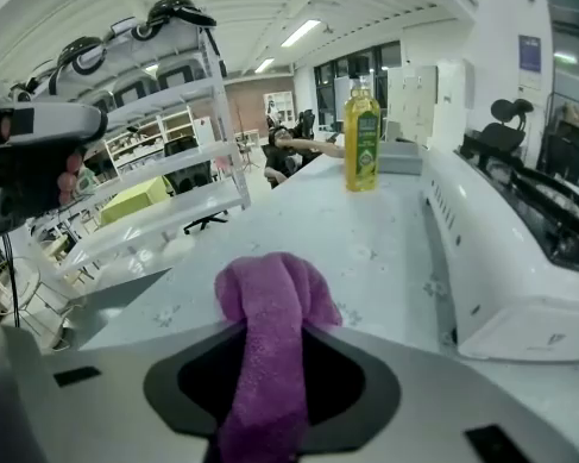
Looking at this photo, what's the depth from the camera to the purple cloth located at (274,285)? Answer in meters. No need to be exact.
Looking through the camera, the purple cloth located at (274,285) is about 0.10m away.
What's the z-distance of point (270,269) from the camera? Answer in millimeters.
Point (270,269) sits 106mm from the camera.
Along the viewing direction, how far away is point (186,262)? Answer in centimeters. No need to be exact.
The z-distance from the camera to point (186,262) is 20cm.
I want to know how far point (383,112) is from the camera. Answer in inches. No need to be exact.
From the lens, point (383,112) is about 133in away.
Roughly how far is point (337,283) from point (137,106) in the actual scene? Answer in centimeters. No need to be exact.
A straight line from point (337,283) to point (137,106) would be 126cm long.
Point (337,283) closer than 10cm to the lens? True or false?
False
